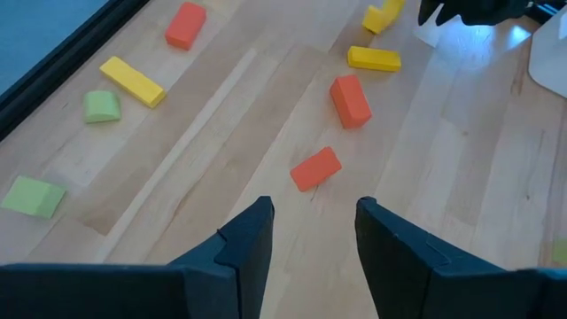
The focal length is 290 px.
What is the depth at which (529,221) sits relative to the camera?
391 mm

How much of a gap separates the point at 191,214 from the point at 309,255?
13.6cm

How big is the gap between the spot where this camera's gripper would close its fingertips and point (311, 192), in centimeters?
23.5

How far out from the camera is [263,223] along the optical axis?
8.4 centimetres

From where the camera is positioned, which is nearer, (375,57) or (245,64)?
(245,64)

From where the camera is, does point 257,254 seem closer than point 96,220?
Yes

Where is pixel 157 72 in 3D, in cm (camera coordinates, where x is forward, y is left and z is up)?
(35.2, 15.9, 11.2)

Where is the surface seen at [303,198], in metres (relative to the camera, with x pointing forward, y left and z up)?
(0.338, -0.020, -0.042)

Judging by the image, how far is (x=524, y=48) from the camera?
0.509 metres

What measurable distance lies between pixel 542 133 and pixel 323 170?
0.387m

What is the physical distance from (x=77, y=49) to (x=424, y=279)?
0.409 m

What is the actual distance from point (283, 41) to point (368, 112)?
6.26 inches

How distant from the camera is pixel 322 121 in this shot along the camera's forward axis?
0.377m

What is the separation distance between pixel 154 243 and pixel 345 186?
0.730 ft

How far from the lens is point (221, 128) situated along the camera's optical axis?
1.133ft

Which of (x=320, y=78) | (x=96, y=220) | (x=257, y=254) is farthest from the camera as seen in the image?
(x=320, y=78)

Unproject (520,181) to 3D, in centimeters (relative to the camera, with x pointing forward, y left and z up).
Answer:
(41.1, -33.9, -2.7)

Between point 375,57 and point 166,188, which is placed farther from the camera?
point 375,57

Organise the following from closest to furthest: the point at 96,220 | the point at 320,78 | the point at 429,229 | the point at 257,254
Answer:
the point at 257,254 < the point at 96,220 < the point at 429,229 < the point at 320,78

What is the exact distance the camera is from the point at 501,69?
1.570 feet

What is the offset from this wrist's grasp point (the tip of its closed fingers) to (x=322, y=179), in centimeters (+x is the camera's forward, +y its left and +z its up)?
(22.0, -3.1, 0.0)

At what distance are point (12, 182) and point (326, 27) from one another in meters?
0.427

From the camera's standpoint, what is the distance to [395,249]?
71mm

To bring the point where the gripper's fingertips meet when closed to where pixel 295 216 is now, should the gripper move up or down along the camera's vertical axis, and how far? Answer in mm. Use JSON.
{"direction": "down", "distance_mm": 43}

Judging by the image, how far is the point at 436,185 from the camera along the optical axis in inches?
14.98

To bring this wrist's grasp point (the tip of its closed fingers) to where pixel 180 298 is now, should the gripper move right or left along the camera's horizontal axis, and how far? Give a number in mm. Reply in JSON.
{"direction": "left", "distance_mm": 24}

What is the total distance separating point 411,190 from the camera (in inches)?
14.61
